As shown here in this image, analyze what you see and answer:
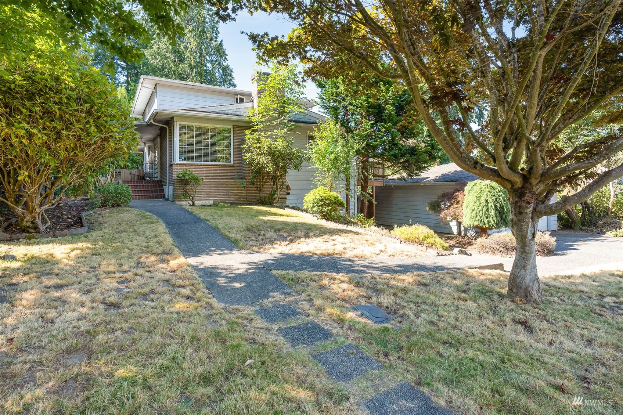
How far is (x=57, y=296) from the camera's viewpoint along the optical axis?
3.46 metres

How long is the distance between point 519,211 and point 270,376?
3.88 m

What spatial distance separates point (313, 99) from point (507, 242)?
9.92 metres

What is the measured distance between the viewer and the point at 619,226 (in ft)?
43.7

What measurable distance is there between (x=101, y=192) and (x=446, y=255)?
11.2 metres

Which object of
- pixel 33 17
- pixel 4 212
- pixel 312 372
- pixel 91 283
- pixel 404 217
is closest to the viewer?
pixel 312 372

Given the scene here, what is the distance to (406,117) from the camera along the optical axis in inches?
217

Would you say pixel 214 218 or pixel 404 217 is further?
pixel 404 217

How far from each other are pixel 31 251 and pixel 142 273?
256 centimetres

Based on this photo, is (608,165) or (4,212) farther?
(608,165)

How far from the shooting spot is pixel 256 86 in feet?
43.0

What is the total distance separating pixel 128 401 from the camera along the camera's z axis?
192 centimetres

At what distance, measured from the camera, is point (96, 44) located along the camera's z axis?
394 cm

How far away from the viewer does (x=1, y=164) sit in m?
5.97

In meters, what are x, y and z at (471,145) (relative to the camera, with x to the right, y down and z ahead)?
(2.73, -1.07, 5.20)

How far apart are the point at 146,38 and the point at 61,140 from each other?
360cm

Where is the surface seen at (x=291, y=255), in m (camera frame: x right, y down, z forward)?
(-0.41, 0.97, 6.15)

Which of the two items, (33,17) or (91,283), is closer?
(91,283)

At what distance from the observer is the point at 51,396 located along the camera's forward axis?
6.31ft

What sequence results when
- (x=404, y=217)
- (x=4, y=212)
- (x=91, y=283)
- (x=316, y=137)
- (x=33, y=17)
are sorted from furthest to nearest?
1. (x=404, y=217)
2. (x=316, y=137)
3. (x=4, y=212)
4. (x=33, y=17)
5. (x=91, y=283)

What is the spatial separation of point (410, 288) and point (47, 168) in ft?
24.2

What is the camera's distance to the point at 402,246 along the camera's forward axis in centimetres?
779

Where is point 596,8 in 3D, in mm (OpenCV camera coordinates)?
(3207, -2243, 3424)
